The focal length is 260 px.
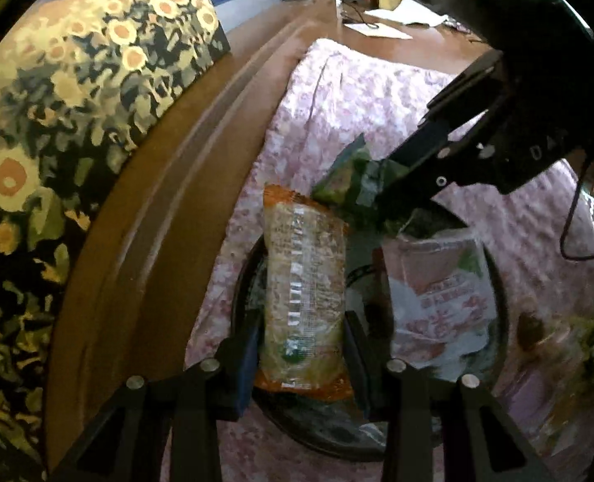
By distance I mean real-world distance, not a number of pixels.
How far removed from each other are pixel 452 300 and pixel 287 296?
0.089 meters

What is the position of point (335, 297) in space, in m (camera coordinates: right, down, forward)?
(0.018, 0.026, 0.114)

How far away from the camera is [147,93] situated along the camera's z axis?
4.78 inches

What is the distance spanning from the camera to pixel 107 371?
0.075 meters

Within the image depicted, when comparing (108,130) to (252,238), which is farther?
(252,238)

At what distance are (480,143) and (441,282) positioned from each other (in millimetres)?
76

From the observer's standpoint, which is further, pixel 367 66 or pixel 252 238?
pixel 367 66

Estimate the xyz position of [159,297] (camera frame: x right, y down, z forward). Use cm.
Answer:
(-6.6, 2.6, 10.6)

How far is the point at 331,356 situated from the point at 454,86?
0.178 metres

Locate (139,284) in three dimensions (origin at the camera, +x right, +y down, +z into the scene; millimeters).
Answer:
(-70, 18, 95)

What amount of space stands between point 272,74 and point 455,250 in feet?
0.698

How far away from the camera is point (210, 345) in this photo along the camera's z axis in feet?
0.426

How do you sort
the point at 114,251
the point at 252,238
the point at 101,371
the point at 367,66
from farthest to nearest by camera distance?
the point at 367,66, the point at 252,238, the point at 114,251, the point at 101,371

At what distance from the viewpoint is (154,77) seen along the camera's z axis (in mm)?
122

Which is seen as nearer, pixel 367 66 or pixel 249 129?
pixel 249 129

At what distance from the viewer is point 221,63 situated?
0.596ft

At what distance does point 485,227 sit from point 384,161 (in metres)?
0.108

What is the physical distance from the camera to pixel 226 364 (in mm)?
76

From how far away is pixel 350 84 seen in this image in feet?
0.875

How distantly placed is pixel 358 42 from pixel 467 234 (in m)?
0.519

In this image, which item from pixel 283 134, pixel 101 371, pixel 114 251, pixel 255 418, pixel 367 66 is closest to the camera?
pixel 101 371

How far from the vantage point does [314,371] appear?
9.8cm

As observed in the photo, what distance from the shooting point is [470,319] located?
0.109 metres
